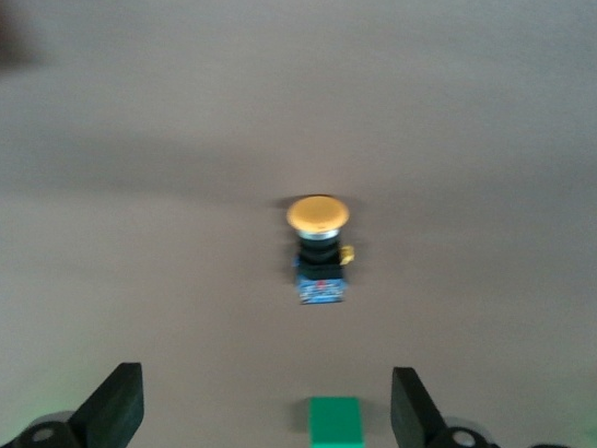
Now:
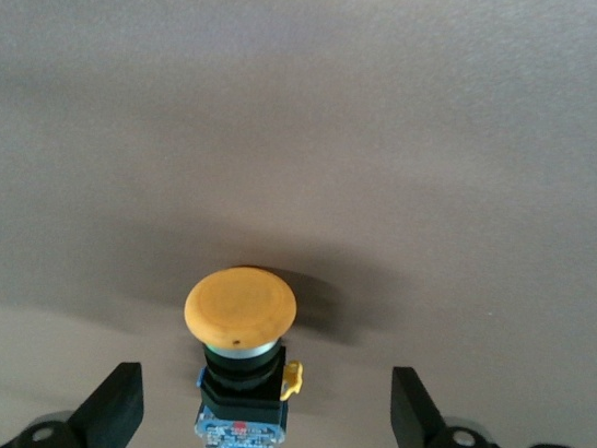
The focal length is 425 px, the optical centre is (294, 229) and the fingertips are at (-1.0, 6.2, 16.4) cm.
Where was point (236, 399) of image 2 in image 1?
[318, 266]
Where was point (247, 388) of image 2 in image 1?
[324, 259]
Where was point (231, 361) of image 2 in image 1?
[314, 241]
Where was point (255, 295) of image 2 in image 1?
[325, 208]
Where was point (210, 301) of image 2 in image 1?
[301, 211]
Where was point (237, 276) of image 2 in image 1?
[316, 200]
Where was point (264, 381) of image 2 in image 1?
[332, 254]
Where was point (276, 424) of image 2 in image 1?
[341, 279]
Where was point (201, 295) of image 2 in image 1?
[296, 209]
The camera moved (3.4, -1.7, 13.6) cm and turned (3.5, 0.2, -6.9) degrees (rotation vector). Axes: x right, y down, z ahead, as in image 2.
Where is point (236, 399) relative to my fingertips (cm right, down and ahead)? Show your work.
Match in image 1: (318, 266)
Lens distortion: small
With the camera's turn undone = (318, 266) rotated by (-3.5, -0.2, 6.9) degrees = (310, 295)
Disparity in y = 295 - 399 = -104 px
Pixels from centre = 295 - 229 = 66 px
Depth = (focal length * move down - pixels from centre * move ahead) / disparity = (425 * (-1.7) - 66 * 13.6) / (-104) = (-722.5 - 897.6) / (-104) = -1620.1 / (-104) = 15.6 cm
Right of the camera = (x - centre x) * depth / focal length = (236 - 294) * 15.6 / 425 = -2.1 cm
Down from the camera = (y - centre y) * depth / focal length = (399 - 229) * 15.6 / 425 = 6.2 cm
From the fingertips = (right, down, depth) - fingertips = (-2.1, 6.2, 15.6) - (-1.0, 6.2, 16.4) = (-1.1, 0.0, -0.8) cm
Between the fingers? yes
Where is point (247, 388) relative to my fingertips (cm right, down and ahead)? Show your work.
Match in image 1: (324, 259)
Lens distortion: small
With the camera's turn undone = (324, 259) rotated by (-3.5, -0.2, 6.9) degrees = (317, 288)
Disparity in y = 288 - 388 = -100 px
Pixels from centre = 288 - 229 = 59 px
Depth = (focal length * move down - pixels from centre * move ahead) / disparity = (425 * (-1.7) - 59 * 13.6) / (-100) = (-722.5 - 802.4) / (-100) = -1524.9 / (-100) = 15.2 cm
Right of the camera = (x - centre x) * depth / focal length = (247 - 294) * 15.2 / 425 = -1.7 cm
Down from the camera = (y - centre y) * depth / focal length = (388 - 229) * 15.2 / 425 = 5.7 cm
From the fingertips = (right, down, depth) - fingertips = (-1.7, 5.7, 15.2) - (-1.0, 6.2, 16.4) = (-0.7, -0.5, -1.2) cm
Between the fingers? yes
